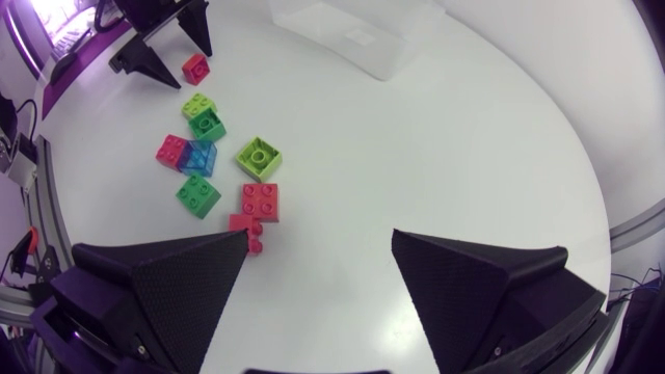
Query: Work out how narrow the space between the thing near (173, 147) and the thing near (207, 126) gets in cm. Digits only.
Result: 1.1
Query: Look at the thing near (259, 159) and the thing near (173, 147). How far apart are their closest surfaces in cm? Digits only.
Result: 6.1
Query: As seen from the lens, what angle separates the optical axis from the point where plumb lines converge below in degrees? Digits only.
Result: 22
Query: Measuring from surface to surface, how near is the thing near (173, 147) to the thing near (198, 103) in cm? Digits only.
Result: 2.6
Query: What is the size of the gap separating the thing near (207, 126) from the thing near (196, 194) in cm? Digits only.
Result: 3.9
